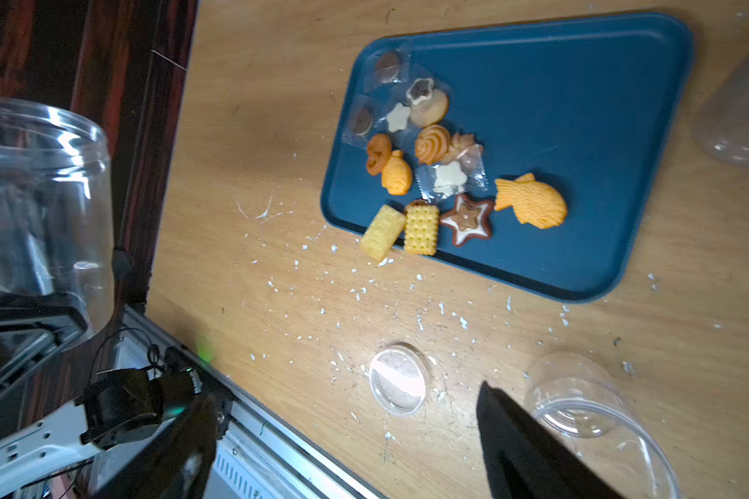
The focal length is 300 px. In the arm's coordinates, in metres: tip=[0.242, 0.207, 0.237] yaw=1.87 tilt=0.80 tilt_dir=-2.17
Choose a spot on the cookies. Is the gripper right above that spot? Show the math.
Cookies: pixel (432, 145)
Going straight down, the gripper lands at: (476, 324)
Gap right in the image ≈ -0.029 m
Gap up in the image ≈ 0.168 m
Image right, in the arm's axes = (cos(yaw), sin(yaw)) = (cos(1.87), sin(1.87)) = (-0.295, 0.956)
Image up, in the arm's axes = (-sin(yaw), cos(yaw)) = (-0.956, -0.295)
Move = gap right × image right + gap up × image up = -0.029 × (-0.295, 0.956) + 0.168 × (-0.956, -0.295) = (-0.152, -0.077) m
Target = tip + move = (0.242, 0.207) + (-0.152, -0.077) = (0.090, 0.130) m
Length of the move = √((-0.152)² + (-0.077)²) = 0.170 m
Lined up (within 0.02 m)? 0.170 ≥ 0.02, so no
